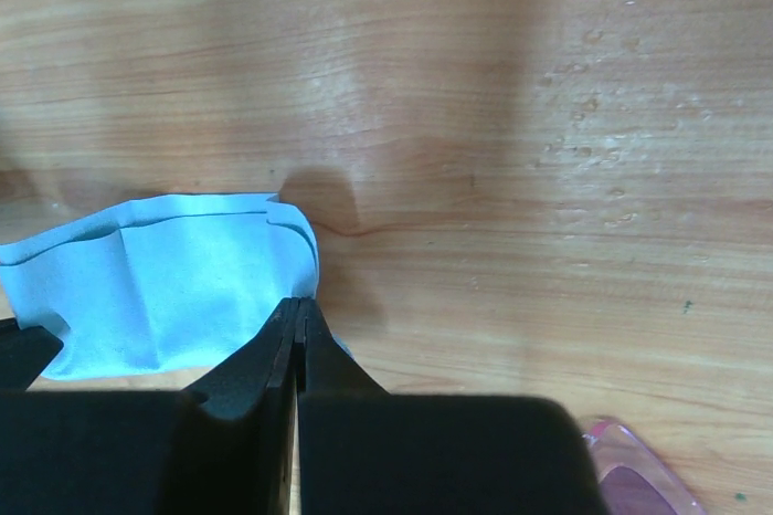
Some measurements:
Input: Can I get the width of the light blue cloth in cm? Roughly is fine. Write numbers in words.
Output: seven centimetres
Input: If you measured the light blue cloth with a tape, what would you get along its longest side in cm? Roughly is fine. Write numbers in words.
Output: ten centimetres
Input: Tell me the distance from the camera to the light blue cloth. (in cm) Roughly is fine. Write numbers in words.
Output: eighteen centimetres
